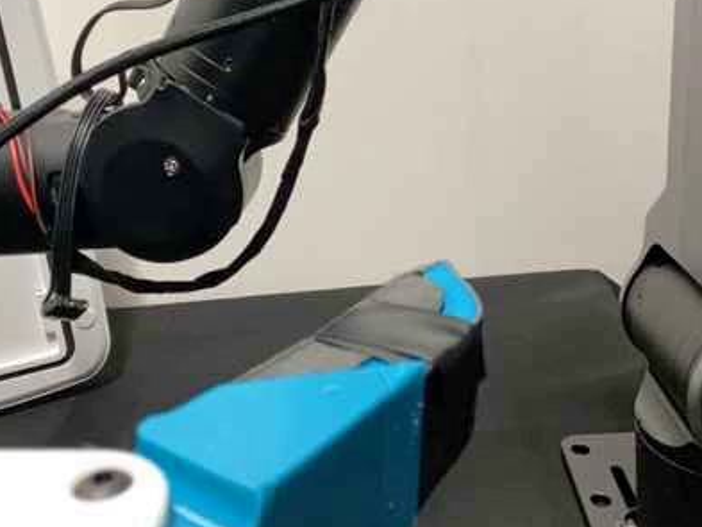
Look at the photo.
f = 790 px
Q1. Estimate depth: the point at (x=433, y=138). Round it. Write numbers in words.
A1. seventy-three centimetres

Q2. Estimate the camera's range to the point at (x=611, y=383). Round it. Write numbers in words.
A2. fifty-six centimetres

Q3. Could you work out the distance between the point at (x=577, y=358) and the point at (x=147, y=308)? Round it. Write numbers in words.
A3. forty centimetres

